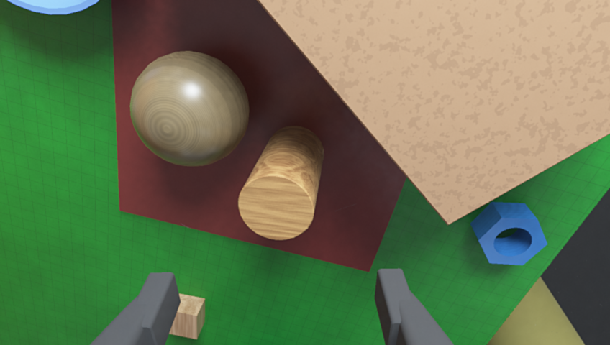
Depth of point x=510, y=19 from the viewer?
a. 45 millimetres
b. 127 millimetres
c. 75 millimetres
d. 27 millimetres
b

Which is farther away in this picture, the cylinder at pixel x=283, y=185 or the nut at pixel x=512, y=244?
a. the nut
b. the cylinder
a

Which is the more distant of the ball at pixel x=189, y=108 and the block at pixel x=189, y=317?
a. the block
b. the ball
a

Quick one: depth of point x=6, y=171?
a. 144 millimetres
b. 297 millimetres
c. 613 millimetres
b

